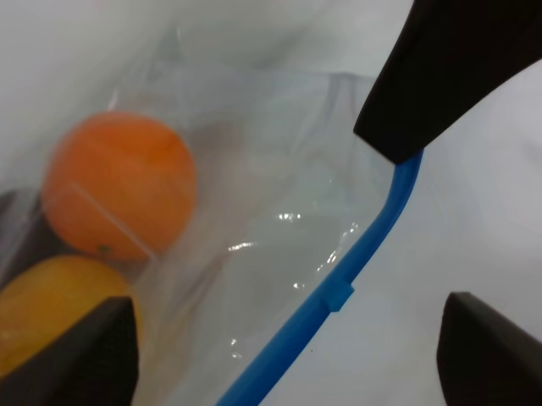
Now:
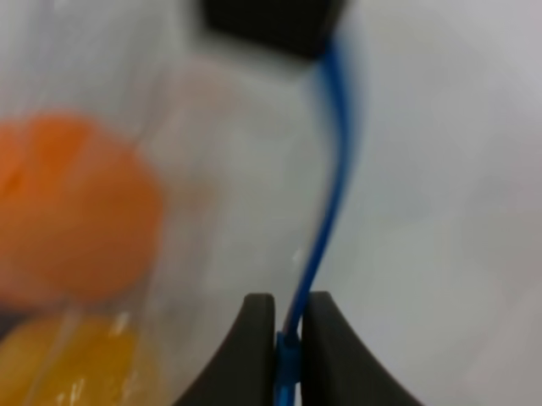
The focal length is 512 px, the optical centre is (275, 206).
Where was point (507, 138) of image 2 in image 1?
[394, 240]
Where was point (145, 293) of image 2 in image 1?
[100, 261]
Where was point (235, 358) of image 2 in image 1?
on the gripper
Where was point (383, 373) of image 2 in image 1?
on the gripper
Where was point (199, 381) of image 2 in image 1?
on the gripper
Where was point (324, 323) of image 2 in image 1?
on the gripper
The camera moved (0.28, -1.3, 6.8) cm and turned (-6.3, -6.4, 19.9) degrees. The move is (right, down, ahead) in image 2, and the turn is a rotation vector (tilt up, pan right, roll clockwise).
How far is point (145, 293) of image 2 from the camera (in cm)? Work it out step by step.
Same point in image 1: (100, 261)
Lens distortion: small
Corrected for the turn = (100, 261) rotated by (6.3, 6.4, -19.9) degrees = (181, 249)
Parallax in y = 249 − 293 = -44 px
Pixels from centre = 249 − 206 = 43 px
Depth = (focal length × move down − pixels from centre × move ahead) / parallax = (512 × (-1.3) − 43 × 6.8) / (-44) = (-665.6 − 292.4) / (-44) = -958 / (-44) = 21.8 cm
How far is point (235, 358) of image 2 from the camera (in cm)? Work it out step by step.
Same point in image 1: it moves with the camera, so can't triangulate
Estimated depth ≈ 9.1 cm
